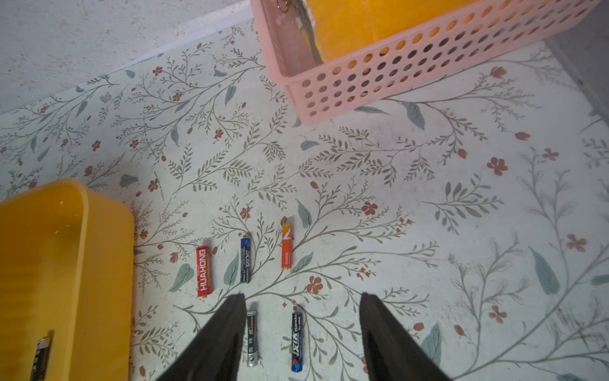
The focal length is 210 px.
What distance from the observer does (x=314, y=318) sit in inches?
7.97

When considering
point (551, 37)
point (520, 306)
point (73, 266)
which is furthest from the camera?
point (73, 266)

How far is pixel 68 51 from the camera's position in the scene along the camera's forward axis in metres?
0.374

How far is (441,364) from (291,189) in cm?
19.6

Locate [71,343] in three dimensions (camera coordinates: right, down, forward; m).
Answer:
(-0.189, 0.120, 0.174)

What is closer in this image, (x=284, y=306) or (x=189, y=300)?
(x=284, y=306)

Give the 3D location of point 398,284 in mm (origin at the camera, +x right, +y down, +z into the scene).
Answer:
(90, 84, 196)

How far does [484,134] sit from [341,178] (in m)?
0.152

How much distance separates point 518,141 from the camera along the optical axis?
210 mm

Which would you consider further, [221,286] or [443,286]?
[221,286]

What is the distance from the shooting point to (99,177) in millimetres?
313

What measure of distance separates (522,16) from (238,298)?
1.038 feet

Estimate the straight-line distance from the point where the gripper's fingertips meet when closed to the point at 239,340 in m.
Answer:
0.028

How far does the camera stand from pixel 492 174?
8.13 inches

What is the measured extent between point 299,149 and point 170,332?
0.234m

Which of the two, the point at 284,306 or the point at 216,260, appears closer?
the point at 284,306

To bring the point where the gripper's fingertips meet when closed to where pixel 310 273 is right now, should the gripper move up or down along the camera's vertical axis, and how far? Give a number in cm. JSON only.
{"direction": "down", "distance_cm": 3.1}

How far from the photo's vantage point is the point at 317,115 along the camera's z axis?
0.247 meters

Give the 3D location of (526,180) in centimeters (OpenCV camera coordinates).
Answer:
(21.1, -0.5, 19.9)

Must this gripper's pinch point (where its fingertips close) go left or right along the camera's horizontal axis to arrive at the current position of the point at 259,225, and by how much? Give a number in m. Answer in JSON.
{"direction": "left", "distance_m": 0.048}

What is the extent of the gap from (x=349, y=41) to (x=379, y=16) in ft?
0.094

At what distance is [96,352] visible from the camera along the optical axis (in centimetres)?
19.0

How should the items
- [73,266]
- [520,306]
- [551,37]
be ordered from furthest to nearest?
[73,266], [551,37], [520,306]

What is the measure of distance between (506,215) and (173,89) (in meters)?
0.449

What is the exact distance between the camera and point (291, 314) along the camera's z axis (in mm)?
198

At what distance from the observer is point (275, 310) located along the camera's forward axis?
0.694 ft

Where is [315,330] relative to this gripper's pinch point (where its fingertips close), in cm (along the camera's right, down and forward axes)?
(1.2, 7.5, 10.4)
